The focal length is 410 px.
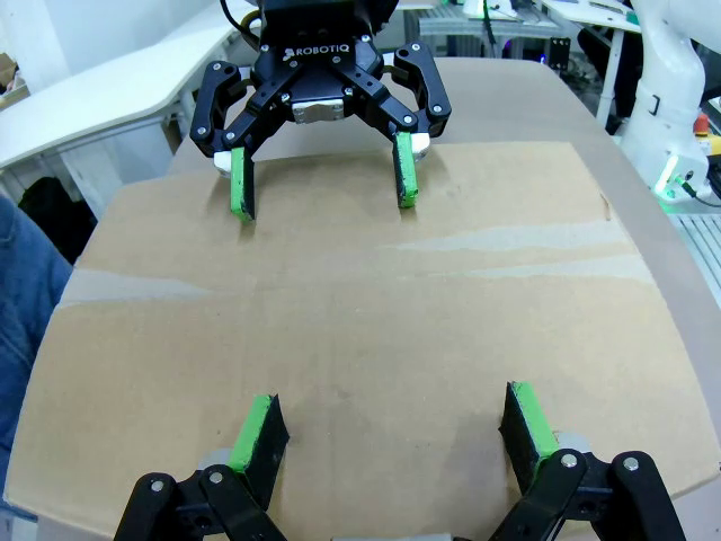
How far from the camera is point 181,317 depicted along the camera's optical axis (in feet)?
0.64

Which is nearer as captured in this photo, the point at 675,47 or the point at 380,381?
the point at 380,381

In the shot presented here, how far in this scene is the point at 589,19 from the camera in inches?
46.65

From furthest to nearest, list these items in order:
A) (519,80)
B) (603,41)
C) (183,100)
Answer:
(603,41) > (183,100) > (519,80)

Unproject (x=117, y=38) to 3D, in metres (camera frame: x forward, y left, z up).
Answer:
(1.332, 1.050, 1.028)

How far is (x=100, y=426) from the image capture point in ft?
0.51

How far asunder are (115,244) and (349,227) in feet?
0.52

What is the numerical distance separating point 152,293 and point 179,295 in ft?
0.06

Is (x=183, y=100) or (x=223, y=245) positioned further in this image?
(x=183, y=100)

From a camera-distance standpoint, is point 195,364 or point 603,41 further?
point 603,41

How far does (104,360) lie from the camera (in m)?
0.18

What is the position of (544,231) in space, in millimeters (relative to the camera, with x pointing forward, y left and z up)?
(213, -103, 25)

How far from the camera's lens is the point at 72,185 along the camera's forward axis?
148.5cm

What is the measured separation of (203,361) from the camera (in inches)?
6.94

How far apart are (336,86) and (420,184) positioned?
0.08 meters

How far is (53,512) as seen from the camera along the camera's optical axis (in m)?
0.12

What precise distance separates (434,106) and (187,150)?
41.5 centimetres

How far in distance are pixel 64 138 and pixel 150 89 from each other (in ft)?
0.72

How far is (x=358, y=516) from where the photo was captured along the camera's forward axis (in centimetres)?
12.9

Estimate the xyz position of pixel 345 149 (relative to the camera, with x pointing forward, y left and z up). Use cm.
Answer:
(46.5, 1.8, 15.0)

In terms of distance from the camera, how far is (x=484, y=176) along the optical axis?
0.815 ft

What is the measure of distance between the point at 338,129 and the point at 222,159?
30.9cm

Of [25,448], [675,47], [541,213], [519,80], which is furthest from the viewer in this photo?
[519,80]
